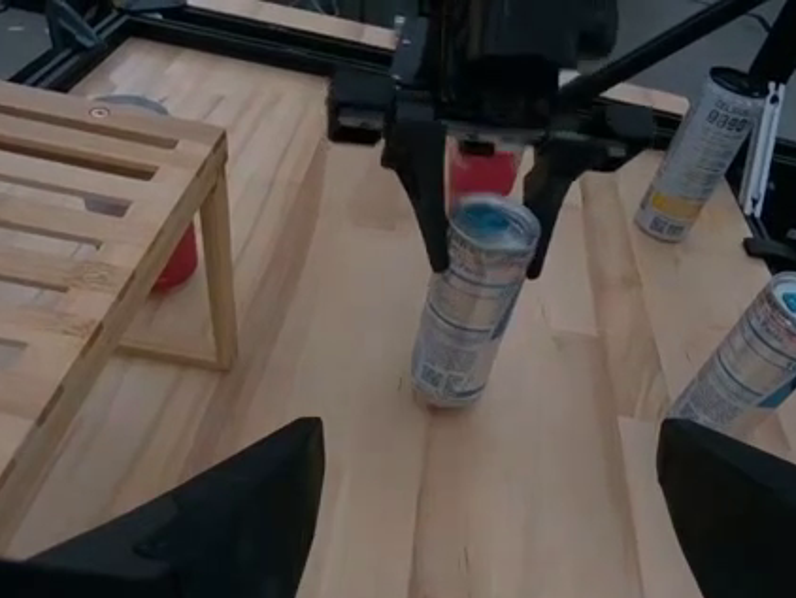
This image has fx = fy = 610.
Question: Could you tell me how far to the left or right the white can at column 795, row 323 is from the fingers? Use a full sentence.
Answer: The lateral move that lines the hand up with the white can at column 795, row 323 is 188mm right.

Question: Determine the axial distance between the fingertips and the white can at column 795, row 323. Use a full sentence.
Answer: Along the gripper's pointing direction, the white can at column 795, row 323 lies ahead of the fingertips by 233mm.

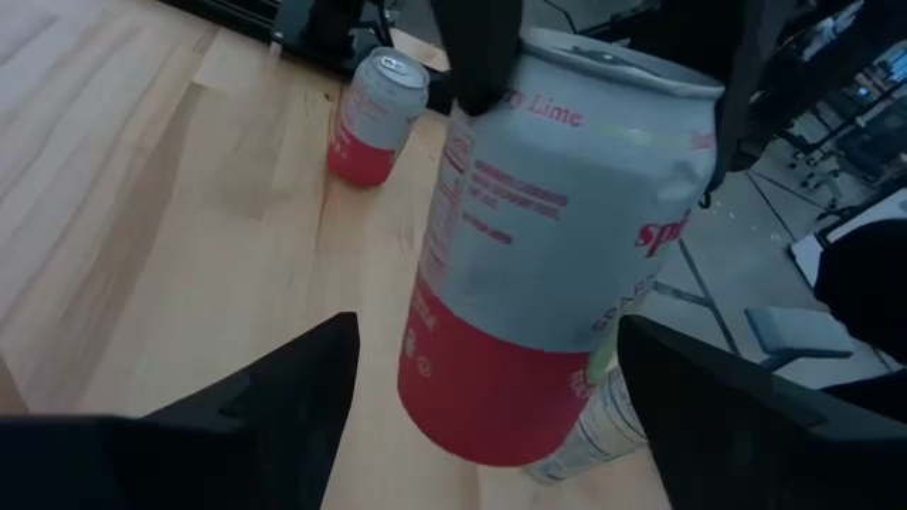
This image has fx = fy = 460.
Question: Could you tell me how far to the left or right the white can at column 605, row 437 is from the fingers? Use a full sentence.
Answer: The lateral move that lines the hand up with the white can at column 605, row 437 is 88mm right.

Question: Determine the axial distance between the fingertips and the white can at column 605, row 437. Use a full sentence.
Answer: Along the gripper's pointing direction, the white can at column 605, row 437 lies ahead of the fingertips by 147mm.

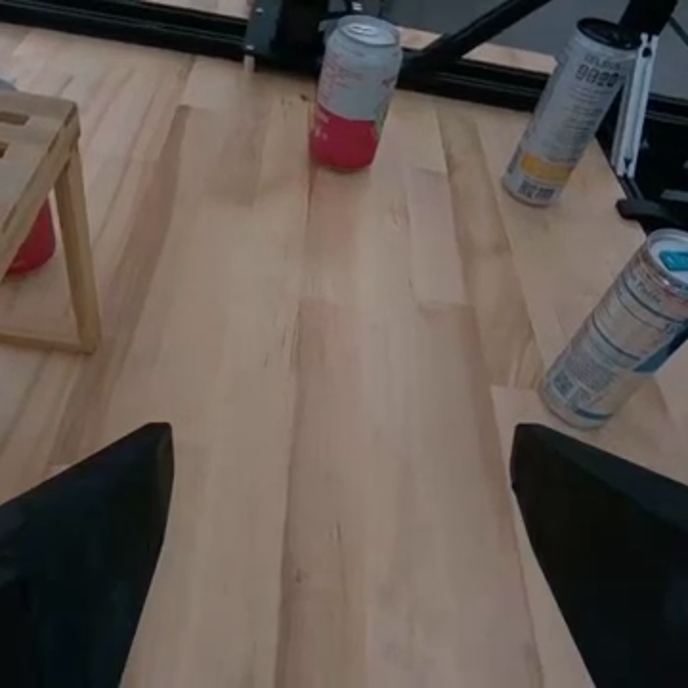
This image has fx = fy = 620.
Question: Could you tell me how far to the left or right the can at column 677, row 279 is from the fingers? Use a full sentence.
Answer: The lateral move that lines the hand up with the can at column 677, row 279 is 196mm right.

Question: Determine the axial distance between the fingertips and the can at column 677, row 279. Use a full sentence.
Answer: Along the gripper's pointing direction, the can at column 677, row 279 lies ahead of the fingertips by 231mm.

